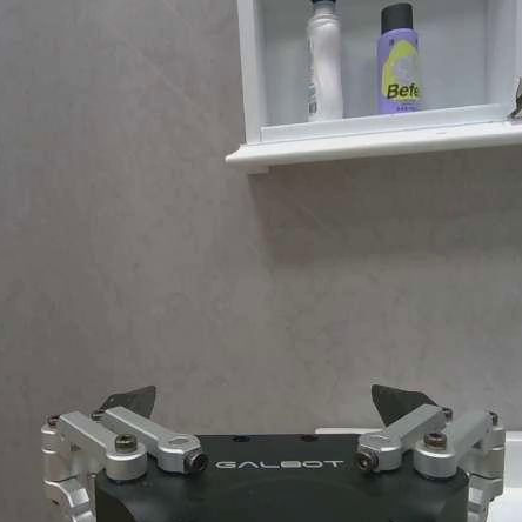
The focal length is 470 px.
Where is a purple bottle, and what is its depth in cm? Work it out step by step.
Pixel: (399, 94)
Edges: (379, 58), (417, 58)
Size in pixels = 417 − 379 = 38 px
Real size ≈ 4.2 cm
Distance = focal length × real size ÷ size in pixels = 470 × 4.2 ÷ 38 = 51.9 cm
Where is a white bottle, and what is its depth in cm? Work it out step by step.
Pixel: (323, 29)
Edges: (311, 60), (340, 60)
Size in pixels = 340 − 311 = 29 px
Real size ≈ 3.4 cm
Distance = focal length × real size ÷ size in pixels = 470 × 3.4 ÷ 29 = 55.1 cm
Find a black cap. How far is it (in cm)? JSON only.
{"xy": [396, 17], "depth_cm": 50.9}
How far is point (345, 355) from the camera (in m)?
0.657
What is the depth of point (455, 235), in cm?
60.2
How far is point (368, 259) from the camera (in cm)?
62.8
